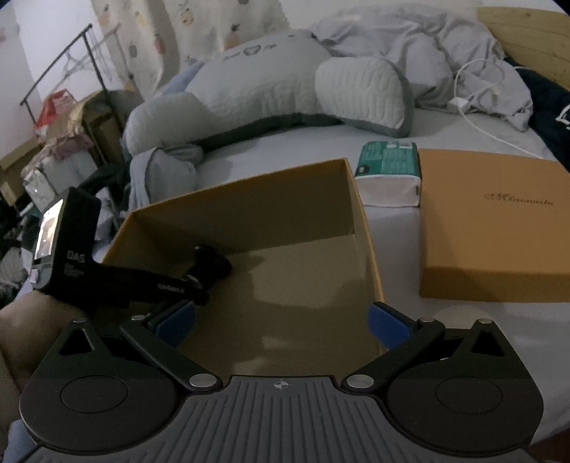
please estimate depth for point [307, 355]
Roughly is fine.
25 cm

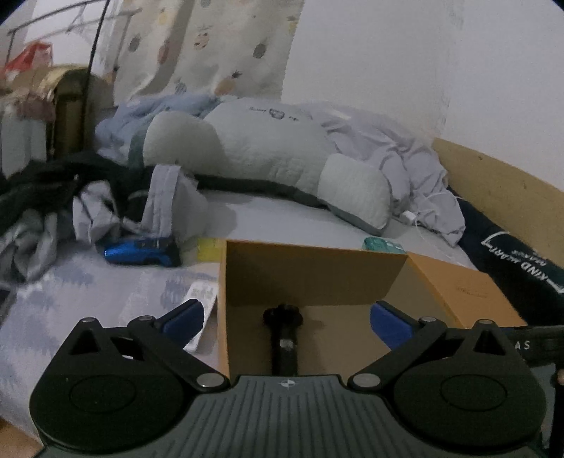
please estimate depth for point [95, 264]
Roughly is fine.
36 cm

